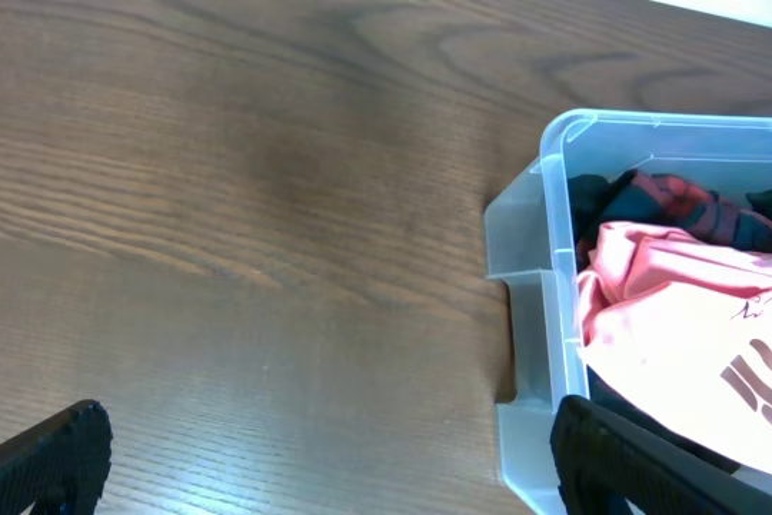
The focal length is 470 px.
Q1. What side-to-side motion aligns the claw with the plaid garment seen at (649, 199)?
A1. 8.8 inches to the right

Q2. how much further forward from the jaw tips to the container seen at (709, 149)
A2. 9.3 inches

Q3. how to center the jaws on the container? left or right, up or down, how much
A3. 10.2 inches to the right / 0.1 inches up

